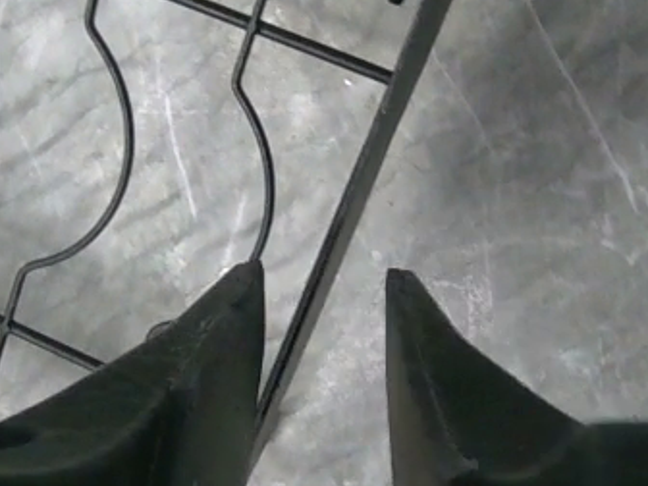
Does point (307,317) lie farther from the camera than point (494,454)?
Yes.
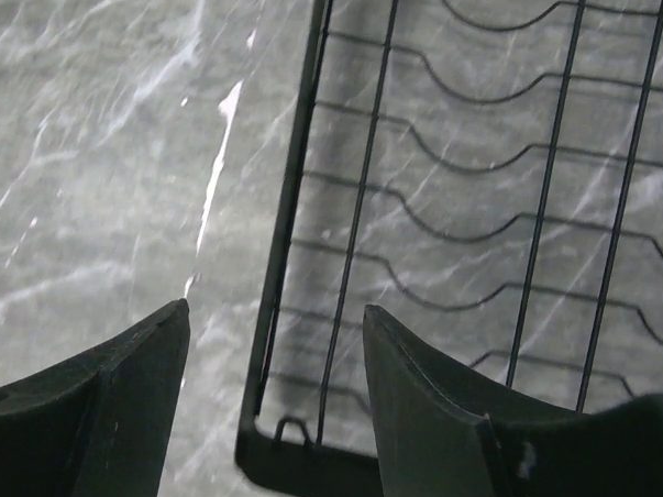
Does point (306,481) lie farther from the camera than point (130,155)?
No.
